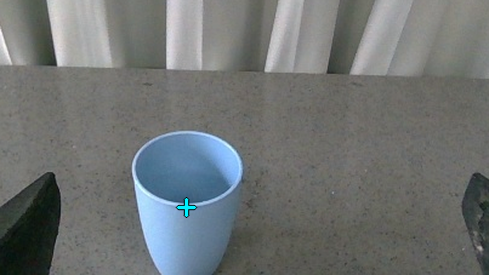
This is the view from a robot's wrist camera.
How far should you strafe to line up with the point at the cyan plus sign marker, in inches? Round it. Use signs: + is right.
-1
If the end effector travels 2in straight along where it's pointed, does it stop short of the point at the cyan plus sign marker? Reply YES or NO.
YES
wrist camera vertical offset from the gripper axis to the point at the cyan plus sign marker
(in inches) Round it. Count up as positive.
-6
